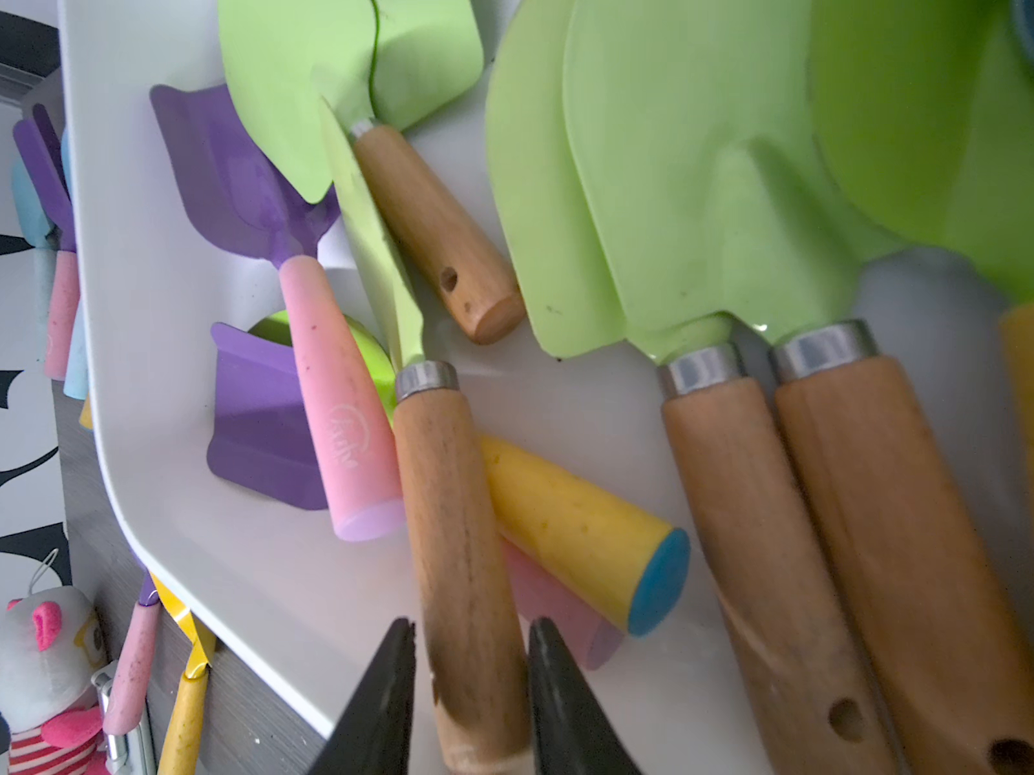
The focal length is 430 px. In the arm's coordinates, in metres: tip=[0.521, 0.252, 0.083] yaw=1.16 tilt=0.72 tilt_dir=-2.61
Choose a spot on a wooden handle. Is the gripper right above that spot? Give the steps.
Wooden handle: at (439, 235)
Spot straight below the gripper: (482, 637)
Gap right in the picture ~ -0.033 m
Gap up in the picture ~ 0.091 m
Picture right, in the arm's axes = (cos(yaw), sin(yaw)) = (cos(1.16), sin(1.16)) = (0.399, 0.917)
Picture up, in the arm's axes = (-sin(yaw), cos(yaw)) = (-0.917, 0.399)
Move = gap right * picture right + gap up * picture up = -0.033 * (0.399, 0.917) + 0.091 * (-0.917, 0.399) = (-0.097, 0.006) m
New position = tip + move = (0.521, 0.252) + (-0.097, 0.006) = (0.424, 0.258) m
Distance to move = sqrt((-0.097)**2 + 0.006**2) = 0.097 m
Lined up (within 0.02 m)? 0.097 >= 0.02, so no
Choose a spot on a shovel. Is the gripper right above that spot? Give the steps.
Shovel: at (947, 138)
Spot straight below the gripper: (482, 637)
Gap right in the picture ~ 0.074 m
Gap up in the picture ~ 0.094 m
Picture right, in the arm's axes = (cos(yaw), sin(yaw)) = (cos(1.16), sin(1.16)) = (0.399, 0.917)
Picture up, in the arm's axes = (-sin(yaw), cos(yaw)) = (-0.917, 0.399)
Move = gap right * picture right + gap up * picture up = 0.074 * (0.399, 0.917) + 0.094 * (-0.917, 0.399) = (-0.057, 0.105) m
New position = tip + move = (0.521, 0.252) + (-0.057, 0.105) = (0.464, 0.357) m
Distance to move = sqrt((-0.057)**2 + 0.105**2) = 0.119 m
Lined up (within 0.02 m)? 0.119 >= 0.02, so no
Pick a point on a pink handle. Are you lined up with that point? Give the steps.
Pink handle: at (353, 437)
Spot straight below the gripper: (482, 637)
Gap right in the picture ~ -0.052 m
Gap up in the picture ~ 0.035 m
Picture right, in the arm's axes = (cos(yaw), sin(yaw)) = (cos(1.16), sin(1.16)) = (0.399, 0.917)
Picture up, in the arm's axes = (-sin(yaw), cos(yaw)) = (-0.917, 0.399)
Move = gap right * picture right + gap up * picture up = -0.052 * (0.399, 0.917) + 0.035 * (-0.917, 0.399) = (-0.053, -0.034) m
New position = tip + move = (0.521, 0.252) + (-0.053, -0.034) = (0.468, 0.218) m
Distance to move = sqrt((-0.053)**2 + (-0.034)**2) = 0.063 m
Lined up (within 0.02 m)? 0.063 >= 0.02, so no
